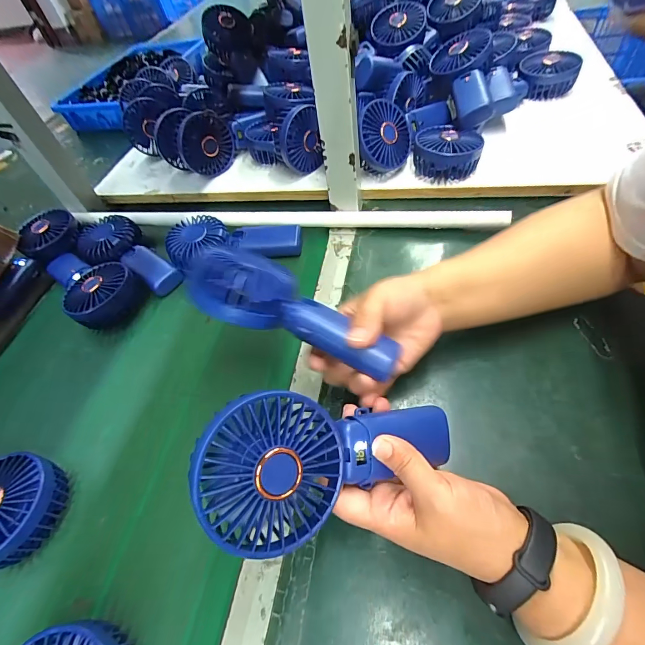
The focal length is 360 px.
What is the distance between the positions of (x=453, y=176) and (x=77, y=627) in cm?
58.0

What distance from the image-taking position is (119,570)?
295 mm

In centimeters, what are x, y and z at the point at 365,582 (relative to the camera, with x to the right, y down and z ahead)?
(3.1, 18.8, 25.9)

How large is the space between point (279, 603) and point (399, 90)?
0.597m

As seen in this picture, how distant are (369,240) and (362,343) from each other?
249 mm

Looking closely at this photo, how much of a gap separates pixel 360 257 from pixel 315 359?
0.205m

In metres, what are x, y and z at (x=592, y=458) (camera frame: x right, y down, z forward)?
(0.219, 0.110, 0.291)

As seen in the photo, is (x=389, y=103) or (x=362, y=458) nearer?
(x=362, y=458)

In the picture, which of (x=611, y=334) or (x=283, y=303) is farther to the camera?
(x=611, y=334)

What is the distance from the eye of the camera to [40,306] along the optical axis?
1.588ft

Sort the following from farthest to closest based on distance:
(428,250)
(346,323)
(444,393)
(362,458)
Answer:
1. (428,250)
2. (444,393)
3. (346,323)
4. (362,458)

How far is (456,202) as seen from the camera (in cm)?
49.4

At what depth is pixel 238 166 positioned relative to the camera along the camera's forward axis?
589 mm

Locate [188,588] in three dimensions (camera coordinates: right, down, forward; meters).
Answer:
(-0.109, 0.216, 0.291)

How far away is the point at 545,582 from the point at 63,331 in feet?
1.748

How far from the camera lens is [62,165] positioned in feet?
1.762

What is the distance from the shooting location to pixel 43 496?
0.304 metres

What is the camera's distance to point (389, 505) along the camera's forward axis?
230 millimetres

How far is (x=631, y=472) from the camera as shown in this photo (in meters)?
0.279

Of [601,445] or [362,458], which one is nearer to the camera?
[362,458]

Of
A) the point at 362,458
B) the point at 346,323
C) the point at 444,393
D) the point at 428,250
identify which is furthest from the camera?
the point at 428,250

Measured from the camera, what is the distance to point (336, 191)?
46.4 cm

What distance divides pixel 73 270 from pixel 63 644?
41.9 centimetres
